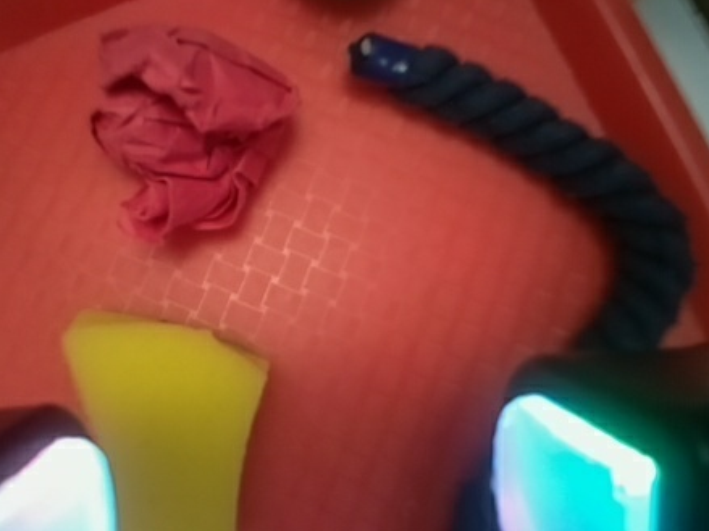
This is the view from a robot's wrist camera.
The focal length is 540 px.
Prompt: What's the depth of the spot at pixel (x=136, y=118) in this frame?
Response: Approximately 106 mm.

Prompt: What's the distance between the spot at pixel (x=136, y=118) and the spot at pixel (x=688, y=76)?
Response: Approximately 172 mm.

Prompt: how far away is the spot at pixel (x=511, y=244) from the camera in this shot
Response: Approximately 151 mm.

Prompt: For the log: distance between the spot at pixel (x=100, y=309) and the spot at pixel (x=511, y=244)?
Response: Approximately 112 mm.

